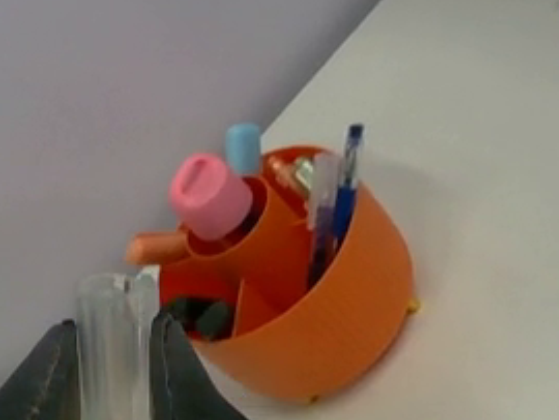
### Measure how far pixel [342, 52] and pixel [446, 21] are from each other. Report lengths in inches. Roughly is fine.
4 in

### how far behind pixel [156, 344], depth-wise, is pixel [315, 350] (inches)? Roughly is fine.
14 in

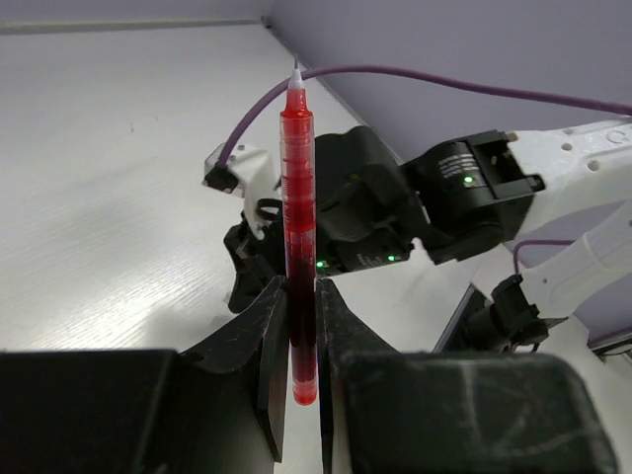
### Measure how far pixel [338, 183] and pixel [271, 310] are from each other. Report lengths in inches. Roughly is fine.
6 in

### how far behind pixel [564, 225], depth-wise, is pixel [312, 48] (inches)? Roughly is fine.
5 in

